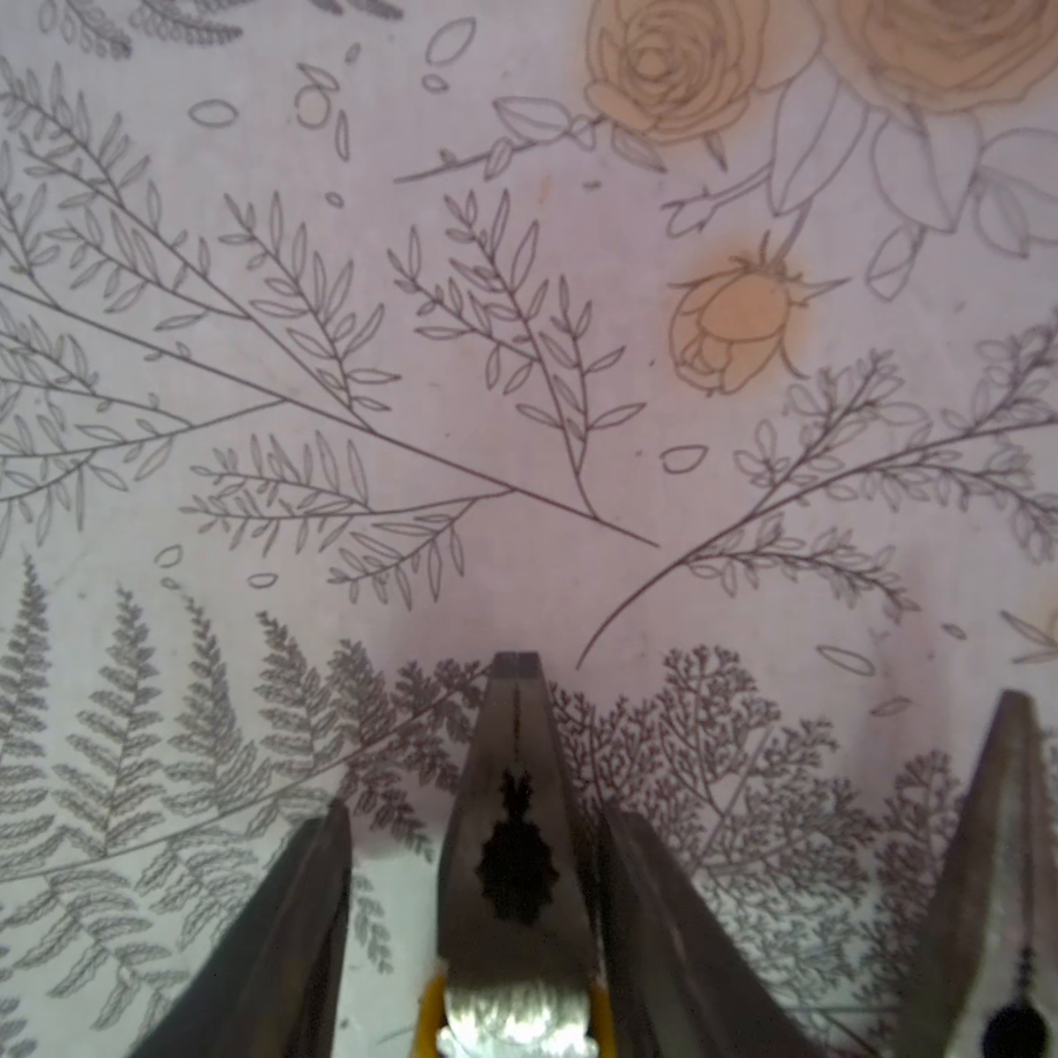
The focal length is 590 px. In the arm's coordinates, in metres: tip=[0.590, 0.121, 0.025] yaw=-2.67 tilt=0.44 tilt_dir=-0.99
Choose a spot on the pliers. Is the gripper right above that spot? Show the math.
Pliers: pixel (587, 957)
Going straight down, the gripper lands at: (471, 834)
Gap right in the picture ≈ 0.017 m
Gap up in the picture ≈ -0.008 m
Picture right, in the arm's axes = (cos(yaw), sin(yaw)) = (cos(-2.67), sin(-2.67)) = (-0.891, -0.454)
Picture up, in the arm's axes = (-sin(yaw), cos(yaw)) = (0.454, -0.891)
Move = gap right × picture right + gap up × picture up = 0.017 × (-0.891, -0.454) + (-0.008) × (0.454, -0.891) = (-0.019, -0.001) m
Goal = tip + move = (0.590, 0.121) + (-0.019, -0.001) = (0.571, 0.120) m
Length of the move = √((-0.019)² + (-0.001)²) = 0.019 m
Lined up (within 0.02 m)? 0.019 < 0.02, so yes
